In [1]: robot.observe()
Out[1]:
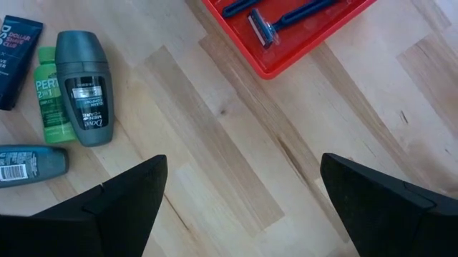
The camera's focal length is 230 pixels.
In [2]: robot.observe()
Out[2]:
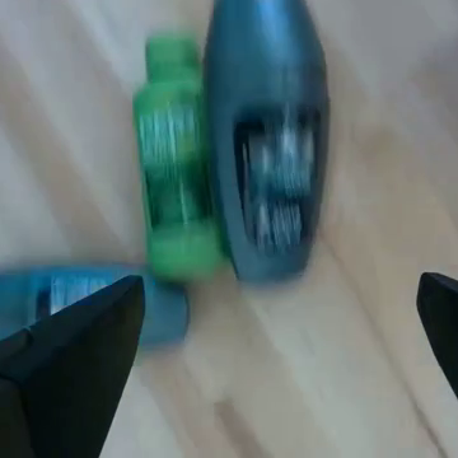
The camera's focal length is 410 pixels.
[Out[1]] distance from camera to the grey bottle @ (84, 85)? 8.4 in.
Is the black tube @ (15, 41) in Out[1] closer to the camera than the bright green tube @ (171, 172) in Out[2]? No.
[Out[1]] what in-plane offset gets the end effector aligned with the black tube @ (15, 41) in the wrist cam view Left: 9.4 in; up: 2.2 in.
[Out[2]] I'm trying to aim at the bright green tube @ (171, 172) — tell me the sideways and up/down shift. Left: 1.7 in; up: 0.8 in.
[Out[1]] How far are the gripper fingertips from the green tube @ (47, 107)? 9.0 in.
